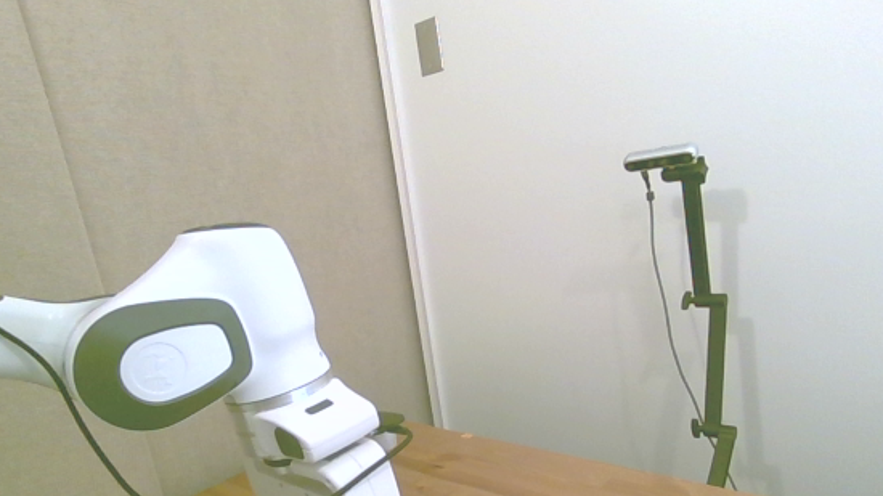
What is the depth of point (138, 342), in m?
0.402
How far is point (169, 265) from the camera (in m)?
0.444
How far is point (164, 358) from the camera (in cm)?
41.2
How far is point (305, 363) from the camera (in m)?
0.489
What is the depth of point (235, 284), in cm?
45.3
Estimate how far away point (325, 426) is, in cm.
45.8
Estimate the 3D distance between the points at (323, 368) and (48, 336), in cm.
20.6
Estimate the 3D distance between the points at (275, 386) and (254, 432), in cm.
4.2
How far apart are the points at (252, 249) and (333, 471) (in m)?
0.171
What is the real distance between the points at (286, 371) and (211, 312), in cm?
7.5
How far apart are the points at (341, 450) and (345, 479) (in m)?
0.021
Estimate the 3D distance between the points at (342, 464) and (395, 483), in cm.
4.5
